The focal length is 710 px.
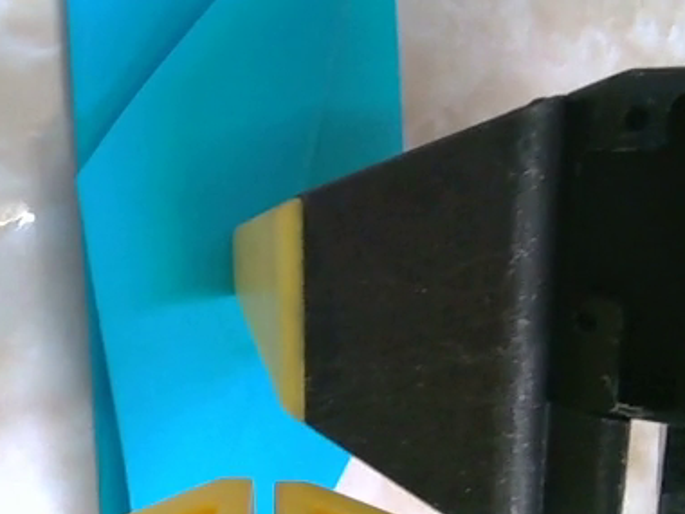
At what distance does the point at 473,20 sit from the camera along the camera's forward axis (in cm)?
20.8

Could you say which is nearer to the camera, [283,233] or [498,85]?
[283,233]

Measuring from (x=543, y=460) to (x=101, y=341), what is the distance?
82mm

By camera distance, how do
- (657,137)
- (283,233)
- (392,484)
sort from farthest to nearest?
1. (392,484)
2. (283,233)
3. (657,137)

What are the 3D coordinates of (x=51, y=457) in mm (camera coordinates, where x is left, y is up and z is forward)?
(54, -37, 127)

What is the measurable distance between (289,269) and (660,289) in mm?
48

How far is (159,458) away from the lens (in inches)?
5.59

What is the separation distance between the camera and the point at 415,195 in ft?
0.302

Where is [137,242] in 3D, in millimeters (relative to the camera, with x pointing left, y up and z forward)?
(40, 3, 136)

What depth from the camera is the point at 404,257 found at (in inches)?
3.69

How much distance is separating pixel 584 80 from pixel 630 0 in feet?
0.147

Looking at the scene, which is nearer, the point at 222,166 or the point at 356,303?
the point at 356,303

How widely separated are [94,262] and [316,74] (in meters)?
0.070

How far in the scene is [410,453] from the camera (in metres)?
0.098

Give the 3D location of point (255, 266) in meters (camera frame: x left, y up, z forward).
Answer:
(0.015, -0.002, 0.122)

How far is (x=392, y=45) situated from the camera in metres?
0.184

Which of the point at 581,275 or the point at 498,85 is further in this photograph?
the point at 498,85

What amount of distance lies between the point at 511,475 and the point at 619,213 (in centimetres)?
3.4

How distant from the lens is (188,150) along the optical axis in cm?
14.4

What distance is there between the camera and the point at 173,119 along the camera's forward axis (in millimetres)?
141

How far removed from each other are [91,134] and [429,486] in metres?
0.086

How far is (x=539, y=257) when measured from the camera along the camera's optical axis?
3.41 inches

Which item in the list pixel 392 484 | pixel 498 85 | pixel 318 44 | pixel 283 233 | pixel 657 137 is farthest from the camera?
pixel 498 85
